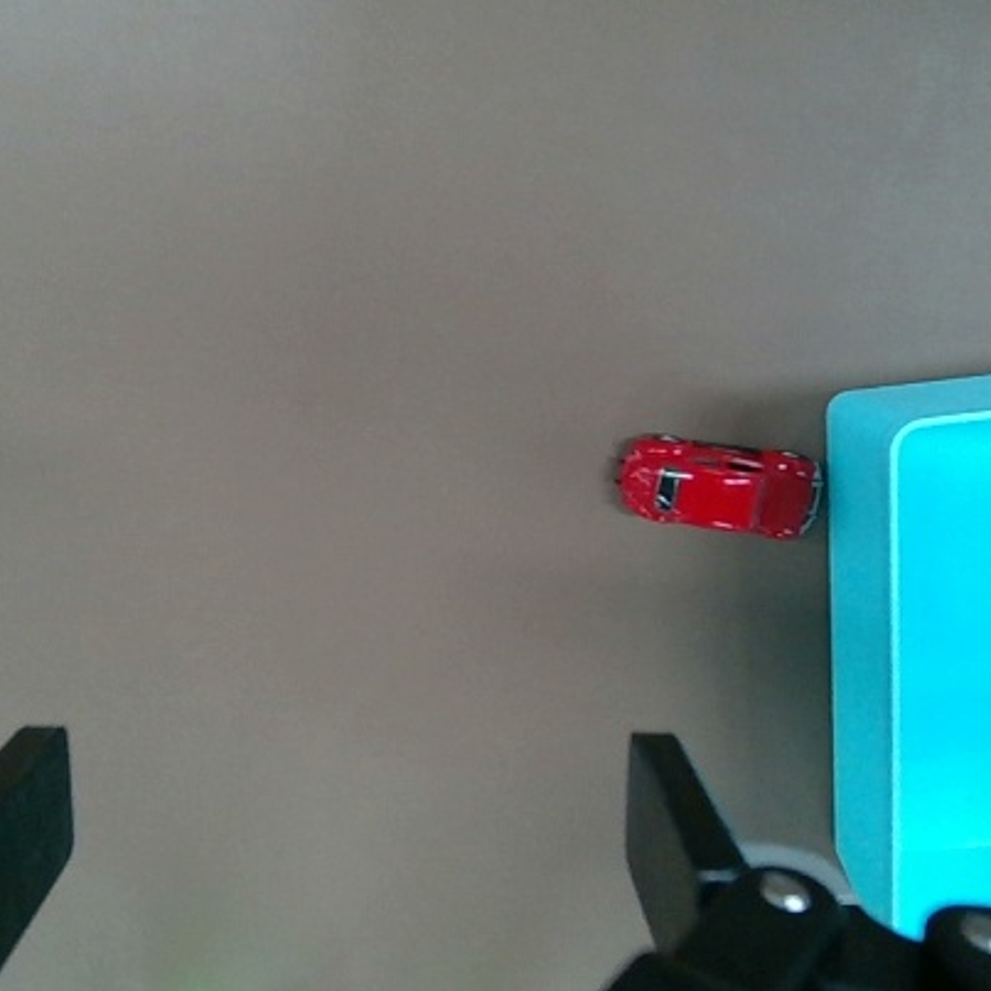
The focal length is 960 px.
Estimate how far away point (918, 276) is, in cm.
50.7
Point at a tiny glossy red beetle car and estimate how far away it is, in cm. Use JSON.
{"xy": [724, 488], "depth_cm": 50.5}
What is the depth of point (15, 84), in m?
0.493
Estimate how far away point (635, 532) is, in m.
0.544
